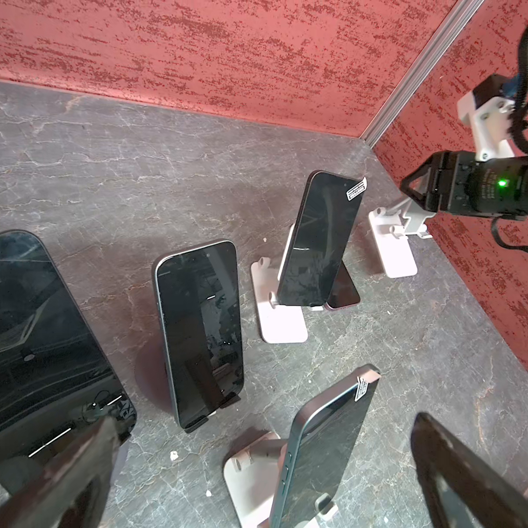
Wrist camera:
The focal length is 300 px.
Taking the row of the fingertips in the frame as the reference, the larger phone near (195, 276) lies above it.
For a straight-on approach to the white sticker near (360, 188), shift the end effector 0.10 metres right and 0.01 metres up.
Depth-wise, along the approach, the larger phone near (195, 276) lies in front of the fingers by 0.13 metres.
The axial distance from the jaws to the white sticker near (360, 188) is 0.26 metres.
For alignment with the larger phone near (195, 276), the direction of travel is left.
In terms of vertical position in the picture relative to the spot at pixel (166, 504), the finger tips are further up.
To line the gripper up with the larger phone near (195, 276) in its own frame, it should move 0.05 metres left and 0.02 metres down.
